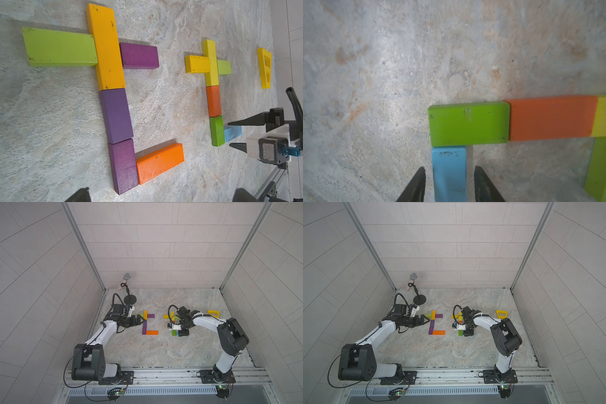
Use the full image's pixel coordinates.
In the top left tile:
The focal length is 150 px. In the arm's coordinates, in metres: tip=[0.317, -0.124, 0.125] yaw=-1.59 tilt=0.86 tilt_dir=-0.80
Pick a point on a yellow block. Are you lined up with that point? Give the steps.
Yellow block: pixel (107, 48)
Spot straight below the gripper: (103, 160)
Offset right in the image ≈ -0.005 m (measured in the arm's xy plane; from this camera angle, the point appears right of the landing spot)
Offset up in the image ≈ 0.123 m
Image right, in the arm's axes = (cos(yaw), sin(yaw)) = (cos(-1.59), sin(-1.59)) = (-0.019, -1.000)
Image up, in the arm's axes = (-sin(yaw), cos(yaw)) = (1.000, -0.019)
Move = offset right × image right + offset up × image up = -0.005 × (-0.019, -1.000) + 0.123 × (1.000, -0.019) = (0.123, 0.003) m
Goal = tip + move = (0.317, -0.124) + (0.123, 0.003) = (0.440, -0.121) m
Distance to move = √(0.123² + 0.003²) = 0.123 m
Lined up (within 0.02 m)? 0.123 ≥ 0.02, so no
